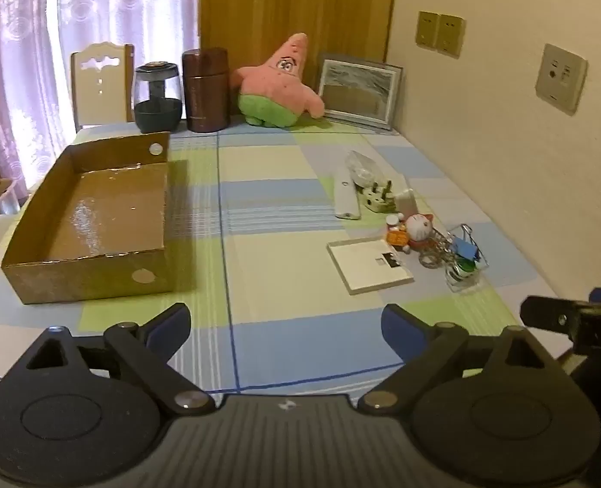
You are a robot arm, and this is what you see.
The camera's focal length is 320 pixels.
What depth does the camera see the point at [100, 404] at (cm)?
Approximately 5.1 centimetres.
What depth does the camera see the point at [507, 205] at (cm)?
Approximately 47.7 centimetres.
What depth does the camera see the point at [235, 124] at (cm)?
Approximately 73.9 centimetres.
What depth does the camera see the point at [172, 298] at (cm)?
Approximately 34.1 centimetres.
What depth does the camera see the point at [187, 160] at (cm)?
Approximately 59.0 centimetres.
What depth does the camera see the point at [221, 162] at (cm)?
Approximately 58.9 centimetres.
